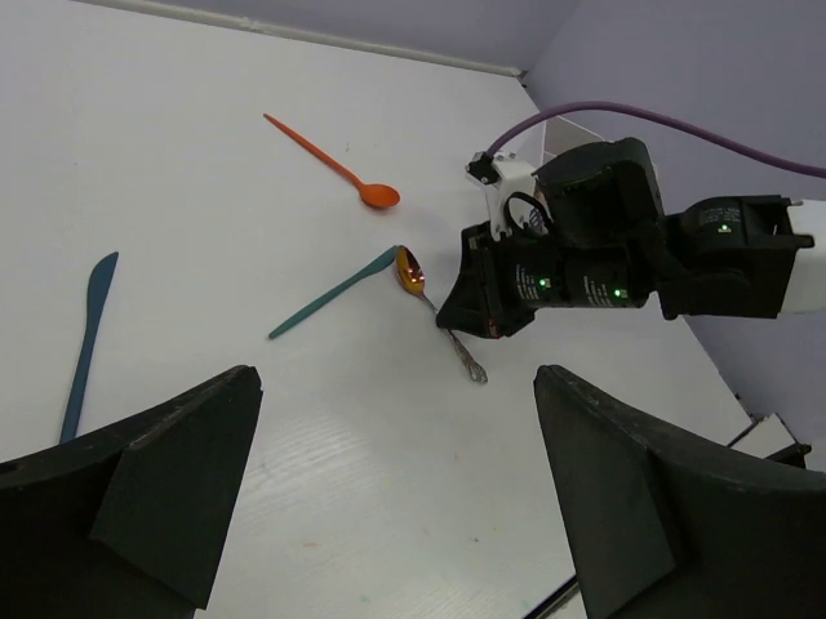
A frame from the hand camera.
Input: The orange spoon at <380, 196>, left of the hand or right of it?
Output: It's left for the orange spoon at <380, 196>.
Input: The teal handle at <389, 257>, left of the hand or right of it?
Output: It's left for the teal handle at <389, 257>.
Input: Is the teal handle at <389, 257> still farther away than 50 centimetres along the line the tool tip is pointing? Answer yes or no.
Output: No.
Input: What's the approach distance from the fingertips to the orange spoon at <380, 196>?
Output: About 37.5 centimetres, forward only.
